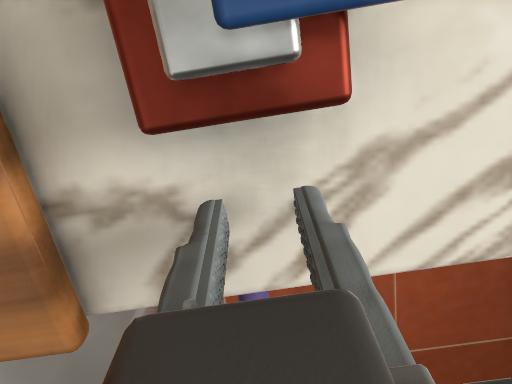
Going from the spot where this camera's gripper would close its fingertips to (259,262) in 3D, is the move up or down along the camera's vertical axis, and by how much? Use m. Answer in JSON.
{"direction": "down", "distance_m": 0.031}

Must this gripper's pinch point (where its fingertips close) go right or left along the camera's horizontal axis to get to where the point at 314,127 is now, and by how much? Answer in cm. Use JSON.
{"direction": "right", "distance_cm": 2.6}

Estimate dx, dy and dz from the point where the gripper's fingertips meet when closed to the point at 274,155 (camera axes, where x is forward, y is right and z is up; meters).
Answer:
(0.017, 0.007, 0.026)

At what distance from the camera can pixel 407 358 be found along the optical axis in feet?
0.246

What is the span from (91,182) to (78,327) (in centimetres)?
8.1

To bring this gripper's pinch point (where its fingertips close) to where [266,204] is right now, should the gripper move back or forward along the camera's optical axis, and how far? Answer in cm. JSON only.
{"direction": "forward", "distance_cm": 2.7}

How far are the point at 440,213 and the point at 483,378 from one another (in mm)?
1695

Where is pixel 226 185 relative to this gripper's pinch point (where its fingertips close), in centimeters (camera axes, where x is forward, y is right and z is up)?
(2.2, -1.7, 1.1)

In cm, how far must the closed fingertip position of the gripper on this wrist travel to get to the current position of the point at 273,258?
4.9

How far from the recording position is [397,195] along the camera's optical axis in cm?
19.5

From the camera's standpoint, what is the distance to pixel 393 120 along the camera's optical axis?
180 millimetres

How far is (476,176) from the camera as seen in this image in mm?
191

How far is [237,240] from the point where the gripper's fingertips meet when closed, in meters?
0.041

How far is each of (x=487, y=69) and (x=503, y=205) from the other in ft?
0.237

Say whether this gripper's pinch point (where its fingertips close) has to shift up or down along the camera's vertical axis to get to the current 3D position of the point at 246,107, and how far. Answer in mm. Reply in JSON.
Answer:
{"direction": "up", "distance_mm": 34}

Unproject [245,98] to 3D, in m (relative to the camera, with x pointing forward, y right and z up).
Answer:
(0.117, -0.003, 0.029)

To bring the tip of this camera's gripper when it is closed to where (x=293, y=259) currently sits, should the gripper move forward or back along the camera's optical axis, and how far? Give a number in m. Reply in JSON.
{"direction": "forward", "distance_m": 0.040}

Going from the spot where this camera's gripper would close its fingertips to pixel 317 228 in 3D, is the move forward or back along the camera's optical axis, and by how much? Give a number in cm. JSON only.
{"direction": "back", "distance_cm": 4.2}

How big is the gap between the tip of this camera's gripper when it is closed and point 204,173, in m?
0.038

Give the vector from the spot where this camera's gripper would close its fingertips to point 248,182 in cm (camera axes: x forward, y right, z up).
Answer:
(2.2, -0.6, 1.3)
